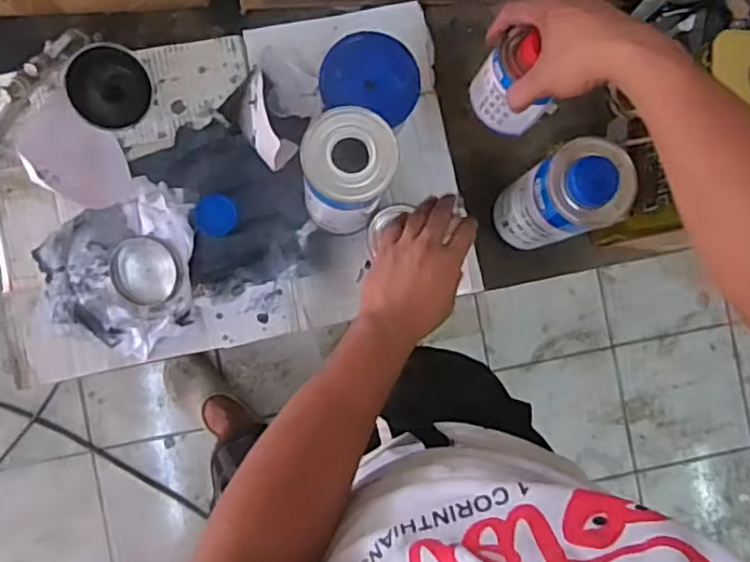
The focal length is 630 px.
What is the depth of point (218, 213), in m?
0.688
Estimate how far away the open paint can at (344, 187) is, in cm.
63.2
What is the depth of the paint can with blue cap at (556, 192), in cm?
63.6
